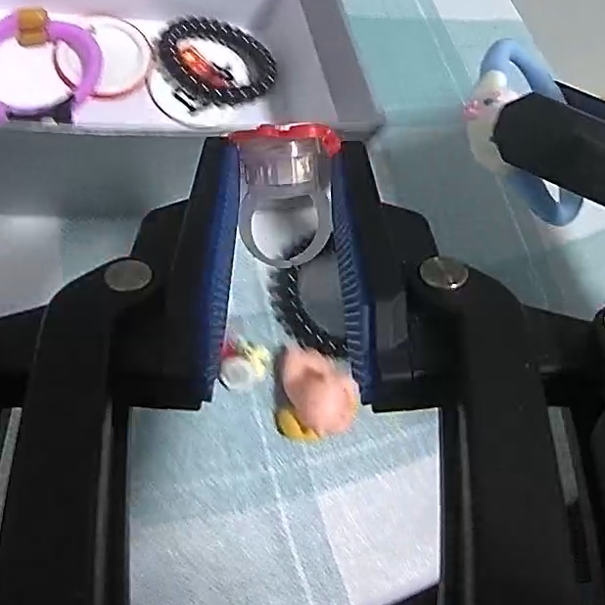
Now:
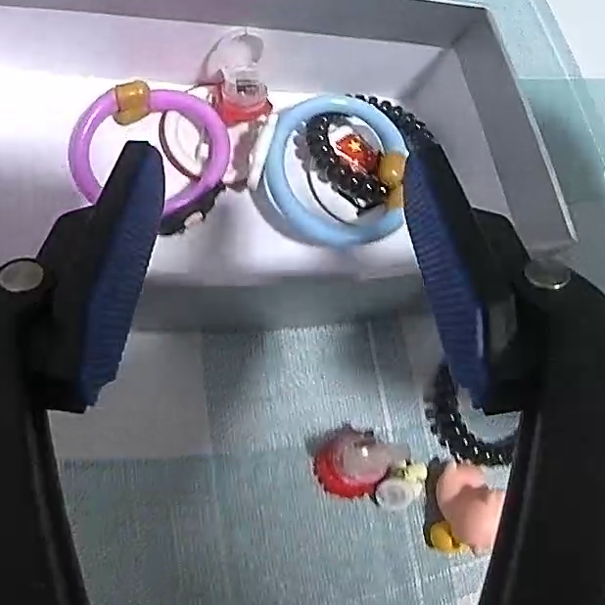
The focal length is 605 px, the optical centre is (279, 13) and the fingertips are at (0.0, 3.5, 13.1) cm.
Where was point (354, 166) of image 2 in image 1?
[194, 72]
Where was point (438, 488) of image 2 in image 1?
[282, 371]
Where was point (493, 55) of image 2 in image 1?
out of view
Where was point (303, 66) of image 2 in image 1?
out of view
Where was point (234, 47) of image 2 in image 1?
out of view
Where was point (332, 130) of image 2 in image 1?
[178, 43]
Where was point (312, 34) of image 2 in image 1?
out of view
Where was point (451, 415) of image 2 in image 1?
[293, 302]
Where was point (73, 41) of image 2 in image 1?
out of view
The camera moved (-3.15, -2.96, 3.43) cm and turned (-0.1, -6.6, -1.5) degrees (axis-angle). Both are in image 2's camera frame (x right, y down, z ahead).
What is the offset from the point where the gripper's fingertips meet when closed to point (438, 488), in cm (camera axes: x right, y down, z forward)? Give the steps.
Match in image 1: (282, 371)
Lens distortion: too large to triangulate
Depth by eye: about 14.4 cm
Right of the camera: about 5.1 cm
Down from the camera: about 15.2 cm
From the fingertips = (right, down, depth) - fingertips = (5.1, 15.2, 14.4) - (0.0, 3.5, 13.1) = (5.1, 11.7, 1.3) cm
Would the fingertips close on that exact spot? no
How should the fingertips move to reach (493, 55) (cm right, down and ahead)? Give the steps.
Match in image 1: out of view, so can't triangulate
Depth by eye: about 20.6 cm
Right of the camera: about 7.6 cm
Down from the camera: about 1.5 cm
From the fingertips = (right, down, depth) - fingertips = (7.6, 1.5, 20.6) - (0.0, 3.5, 13.1) = (7.6, -2.0, 7.5) cm
Would the fingertips close on that exact spot? no
